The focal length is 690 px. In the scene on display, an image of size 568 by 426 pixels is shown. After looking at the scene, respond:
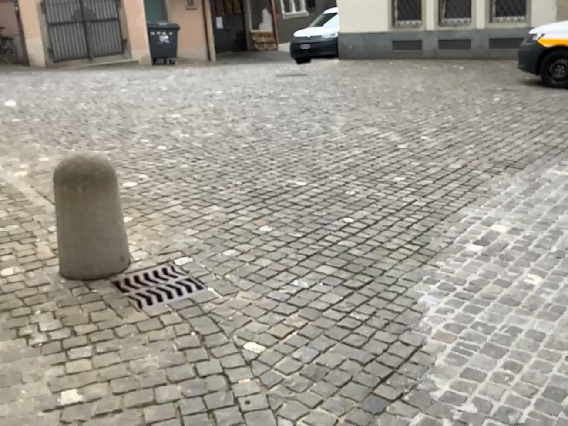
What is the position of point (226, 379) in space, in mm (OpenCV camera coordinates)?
(-229, 670, 2823)

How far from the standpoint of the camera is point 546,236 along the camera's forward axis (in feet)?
15.2

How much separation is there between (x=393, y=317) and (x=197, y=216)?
1911mm

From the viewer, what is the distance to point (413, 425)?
2.53 m

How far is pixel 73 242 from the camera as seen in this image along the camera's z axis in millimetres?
3836

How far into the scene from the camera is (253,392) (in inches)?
107

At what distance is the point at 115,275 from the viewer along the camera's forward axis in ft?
12.8

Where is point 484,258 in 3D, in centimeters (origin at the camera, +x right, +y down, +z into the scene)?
(121, 28, 416)

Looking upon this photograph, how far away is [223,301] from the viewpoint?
353 centimetres

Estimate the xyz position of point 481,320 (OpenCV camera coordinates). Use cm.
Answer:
(95, 52, 334)

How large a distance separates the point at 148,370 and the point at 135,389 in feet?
0.49

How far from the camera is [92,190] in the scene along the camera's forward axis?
3825 millimetres

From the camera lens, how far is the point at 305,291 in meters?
3.64

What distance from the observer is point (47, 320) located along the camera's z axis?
338 centimetres
